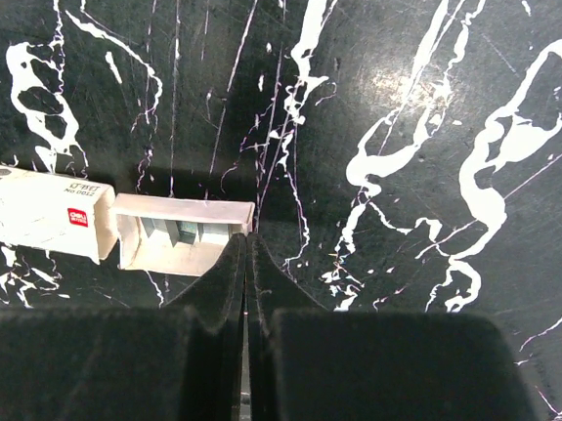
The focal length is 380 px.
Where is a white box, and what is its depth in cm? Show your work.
Location: (38, 210)
Opposite edges: (34, 247), (50, 174)
Apparent span = √((50 - 34)² + (247 - 174)²) = 75 px
Real span ≈ 3.3 cm
Distance = focal length × real span / apparent span = 380 × 3.3 / 75 = 16.7 cm
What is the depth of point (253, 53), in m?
0.125
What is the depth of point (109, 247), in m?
0.169
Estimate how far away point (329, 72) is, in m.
0.125
